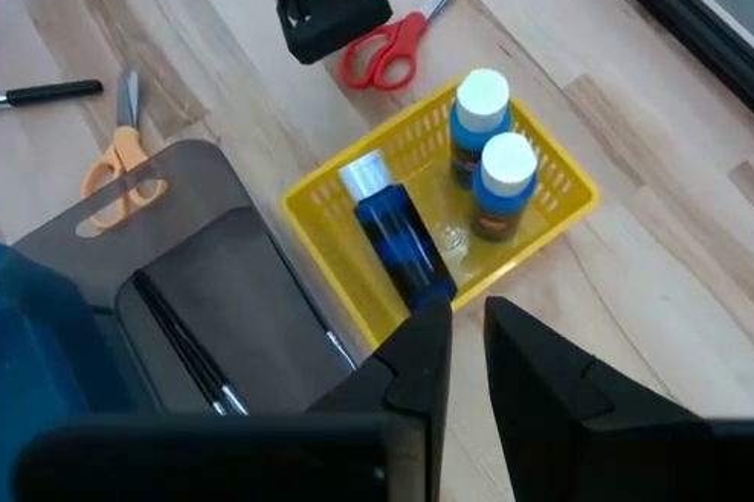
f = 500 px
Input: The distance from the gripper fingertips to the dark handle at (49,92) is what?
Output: I estimate 423 mm.
